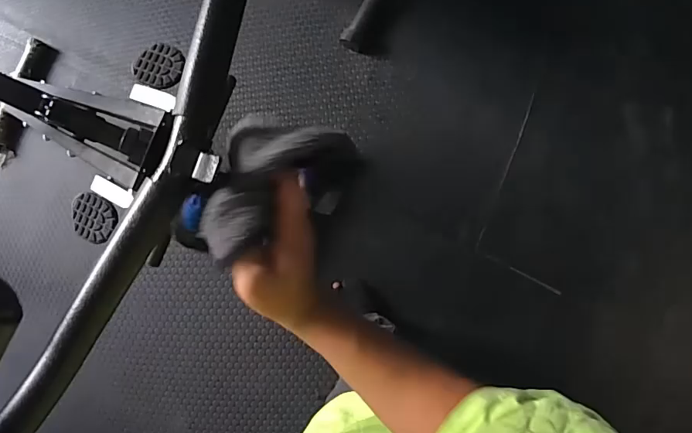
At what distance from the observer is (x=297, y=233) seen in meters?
0.353

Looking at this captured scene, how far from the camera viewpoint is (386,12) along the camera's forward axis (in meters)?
1.300

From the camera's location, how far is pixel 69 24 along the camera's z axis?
1322 mm

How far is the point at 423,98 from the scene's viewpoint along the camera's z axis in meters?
1.317

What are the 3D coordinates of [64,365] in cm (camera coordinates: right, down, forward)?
(-22.2, 12.8, 32.5)

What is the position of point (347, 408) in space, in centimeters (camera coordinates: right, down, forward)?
(0.9, 22.2, 52.2)

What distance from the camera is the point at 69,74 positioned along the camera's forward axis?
1309 millimetres

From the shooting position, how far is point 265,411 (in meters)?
1.260

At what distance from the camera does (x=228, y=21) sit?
0.351 m

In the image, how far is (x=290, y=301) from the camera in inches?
13.62

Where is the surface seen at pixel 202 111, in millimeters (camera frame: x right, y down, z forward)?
(-107, -79, 343)

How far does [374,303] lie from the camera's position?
4.286ft

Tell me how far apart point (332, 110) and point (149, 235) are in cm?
100.6
